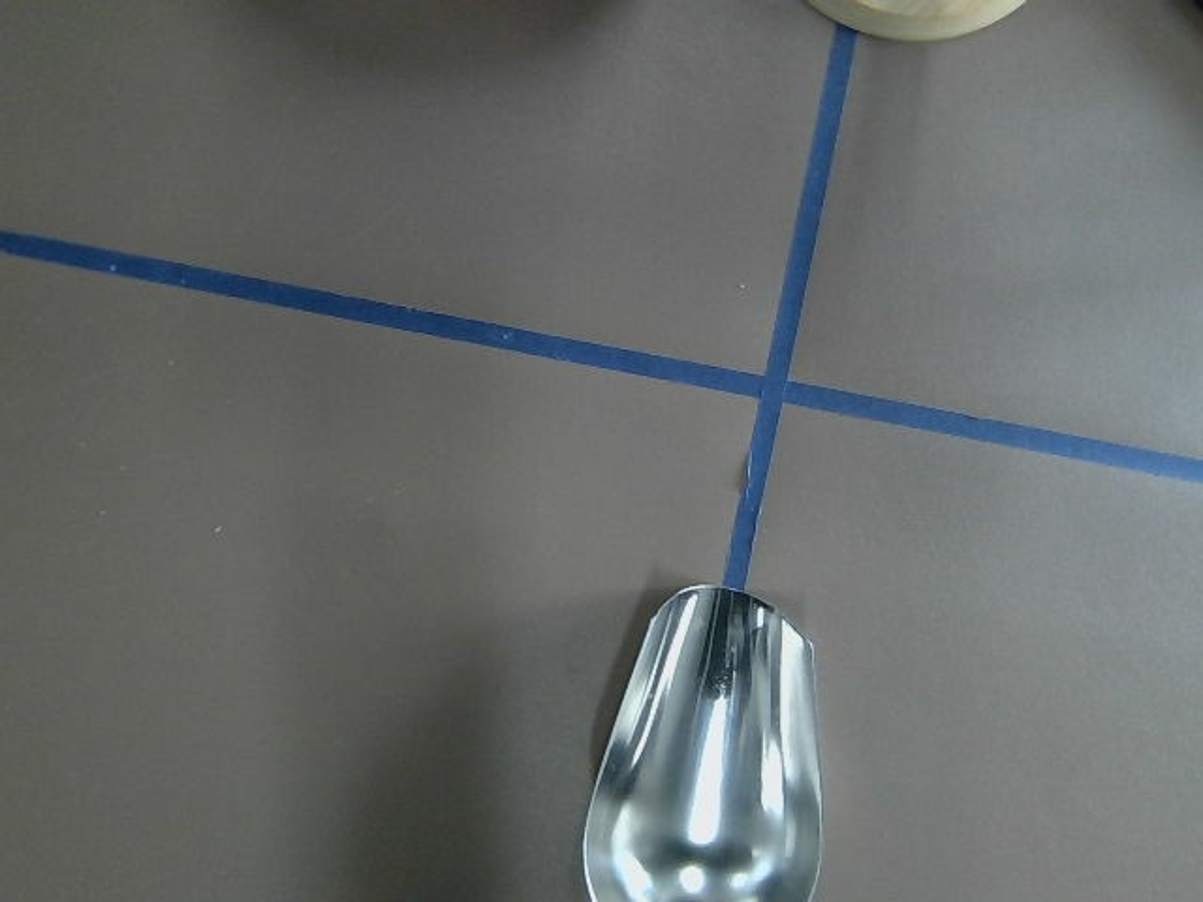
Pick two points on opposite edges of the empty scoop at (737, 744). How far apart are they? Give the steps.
True span ≈ 8.9 cm
Endpoints: (608, 744), (818, 744)
Span in the image = 818 − 608 = 210 px
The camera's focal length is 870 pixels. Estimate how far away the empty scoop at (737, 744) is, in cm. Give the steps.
Distance from the camera = focal length × true span / span in the image = 870 × 8.9 / 210 = 36.9 cm
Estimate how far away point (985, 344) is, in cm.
37.7
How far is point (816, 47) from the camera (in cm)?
37.1
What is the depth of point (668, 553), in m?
0.378
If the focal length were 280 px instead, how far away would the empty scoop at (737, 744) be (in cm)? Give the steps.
Distance from the camera = focal length × true span / span in the image = 280 × 8.9 / 210 = 11.9 cm
